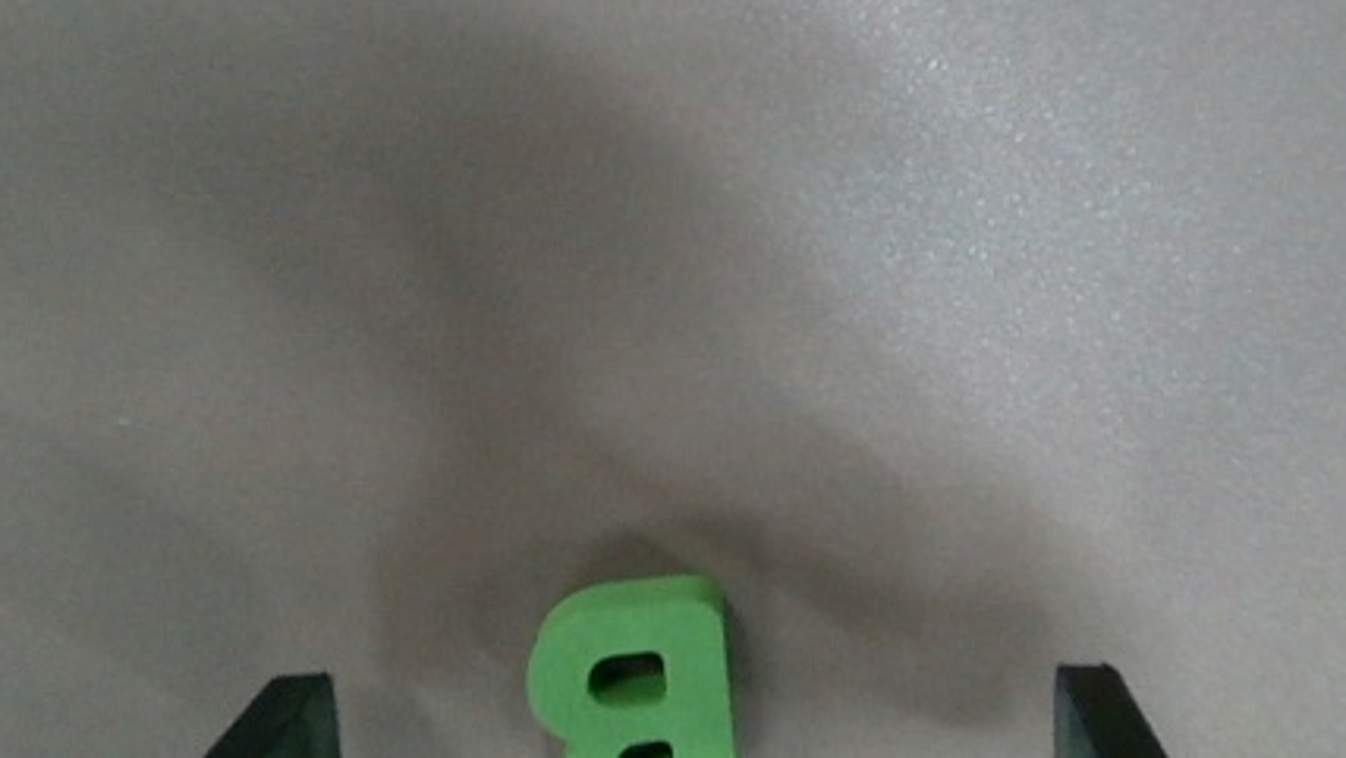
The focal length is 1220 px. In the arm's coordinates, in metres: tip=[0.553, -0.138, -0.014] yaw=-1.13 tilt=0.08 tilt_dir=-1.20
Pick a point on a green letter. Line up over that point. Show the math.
Green letter: pixel (630, 677)
Going straight down, the gripper lands at: (700, 693)
Error right in the picture ≈ -0.009 m
Error up in the picture ≈ 0.007 m
Picture right, in the arm's axes = (cos(yaw), sin(yaw)) = (cos(-1.13), sin(-1.13)) = (0.427, -0.904)
Picture up, in the arm's axes = (-sin(yaw), cos(yaw)) = (0.904, 0.427)
Move = error right × picture right + error up × picture up = -0.009 × (0.427, -0.904) + 0.007 × (0.904, 0.427) = (0.002, 0.011) m
New position = tip + move = (0.553, -0.138) + (0.002, 0.011) = (0.555, -0.127) m
Distance to move = √(0.002² + 0.011²) = 0.011 m
Lined up to begin with (within 0.02 m)? 0.011 < 0.02, so yes
